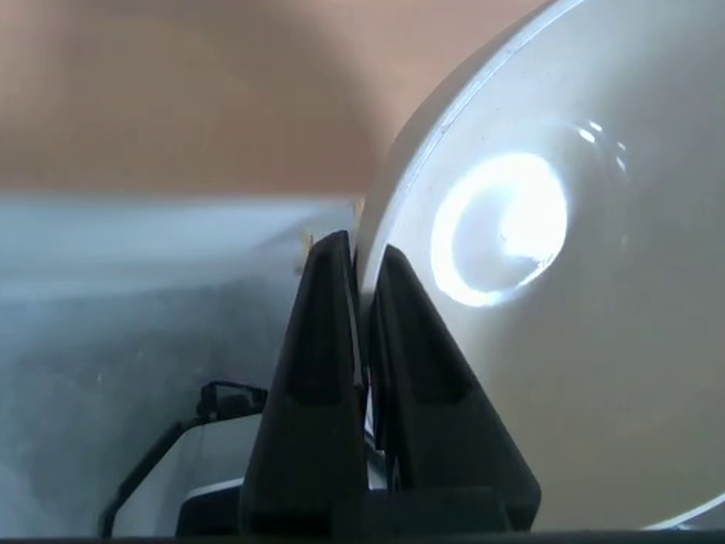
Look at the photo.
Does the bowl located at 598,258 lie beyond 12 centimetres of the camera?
yes

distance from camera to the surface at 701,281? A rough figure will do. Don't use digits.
nineteen centimetres

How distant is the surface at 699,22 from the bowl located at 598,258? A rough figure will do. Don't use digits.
eight centimetres

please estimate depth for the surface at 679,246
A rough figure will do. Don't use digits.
nineteen centimetres

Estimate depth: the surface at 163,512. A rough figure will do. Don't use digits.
sixty-five centimetres

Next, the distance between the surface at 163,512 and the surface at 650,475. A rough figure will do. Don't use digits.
sixty-five centimetres

